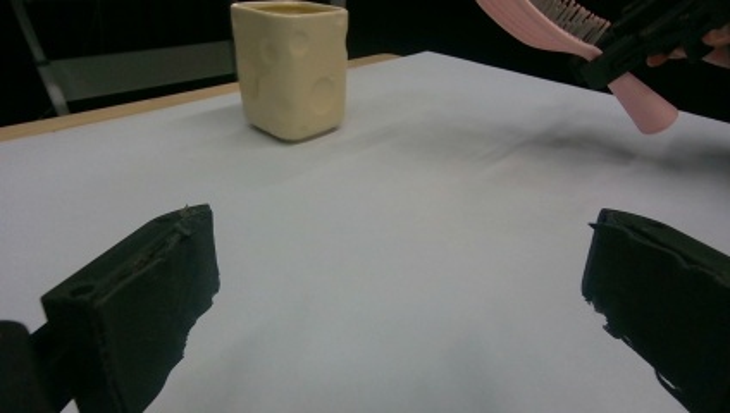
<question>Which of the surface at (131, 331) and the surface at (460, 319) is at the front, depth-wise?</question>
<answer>surface at (131, 331)</answer>
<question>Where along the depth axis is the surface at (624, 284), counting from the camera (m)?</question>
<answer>0.078</answer>
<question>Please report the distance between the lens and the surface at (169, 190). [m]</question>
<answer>0.274</answer>
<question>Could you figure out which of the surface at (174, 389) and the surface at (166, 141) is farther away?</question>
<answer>surface at (166, 141)</answer>
